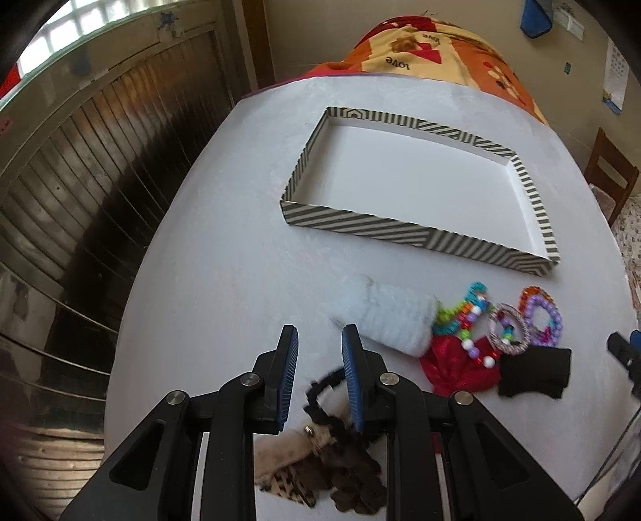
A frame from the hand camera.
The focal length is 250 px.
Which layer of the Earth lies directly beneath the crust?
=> The mantle
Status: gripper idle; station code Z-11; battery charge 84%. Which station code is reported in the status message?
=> Z-11
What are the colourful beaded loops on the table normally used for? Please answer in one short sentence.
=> They are normally worn around the wrist as decorative jewellery.
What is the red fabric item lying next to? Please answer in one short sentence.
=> The red fabric item lies next to a black piece of fabric and some beaded bracelets.
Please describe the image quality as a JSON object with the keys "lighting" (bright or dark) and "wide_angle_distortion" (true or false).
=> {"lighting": "bright", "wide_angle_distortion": true}
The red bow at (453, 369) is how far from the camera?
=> 0.165 m
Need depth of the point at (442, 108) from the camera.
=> 0.337 m
